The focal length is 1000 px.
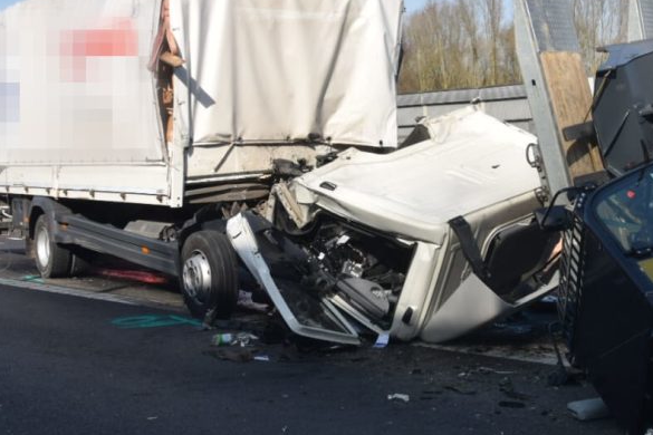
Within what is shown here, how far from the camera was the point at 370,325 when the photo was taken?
7.75 meters

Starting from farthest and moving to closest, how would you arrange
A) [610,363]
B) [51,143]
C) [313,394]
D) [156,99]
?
[51,143], [156,99], [313,394], [610,363]

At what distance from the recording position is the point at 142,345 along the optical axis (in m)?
8.40

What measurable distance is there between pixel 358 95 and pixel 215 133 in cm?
167

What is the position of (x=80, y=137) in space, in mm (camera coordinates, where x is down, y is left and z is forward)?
(-905, 2760, 11429)

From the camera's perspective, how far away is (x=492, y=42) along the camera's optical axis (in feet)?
129

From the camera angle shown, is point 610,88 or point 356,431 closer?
point 356,431

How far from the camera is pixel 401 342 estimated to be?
775 centimetres

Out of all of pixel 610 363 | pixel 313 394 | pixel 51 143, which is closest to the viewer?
pixel 610 363

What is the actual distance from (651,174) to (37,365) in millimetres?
4764

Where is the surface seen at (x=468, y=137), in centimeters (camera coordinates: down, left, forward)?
(-71, -126, 884)

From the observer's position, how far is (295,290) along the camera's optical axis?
7.98m

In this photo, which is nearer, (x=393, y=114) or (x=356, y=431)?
(x=356, y=431)

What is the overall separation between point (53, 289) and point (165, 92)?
149 inches

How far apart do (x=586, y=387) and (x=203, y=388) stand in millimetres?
2504

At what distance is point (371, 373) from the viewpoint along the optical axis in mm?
7012

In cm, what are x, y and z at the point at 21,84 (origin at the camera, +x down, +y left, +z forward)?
(-177, 401, 1339)

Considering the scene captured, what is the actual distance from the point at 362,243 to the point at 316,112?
2.41 m

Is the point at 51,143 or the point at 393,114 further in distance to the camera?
the point at 51,143

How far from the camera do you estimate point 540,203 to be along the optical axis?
25.2 ft

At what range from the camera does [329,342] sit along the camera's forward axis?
7675 millimetres

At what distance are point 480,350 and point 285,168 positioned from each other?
9.00 feet

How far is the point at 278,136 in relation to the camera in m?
9.82
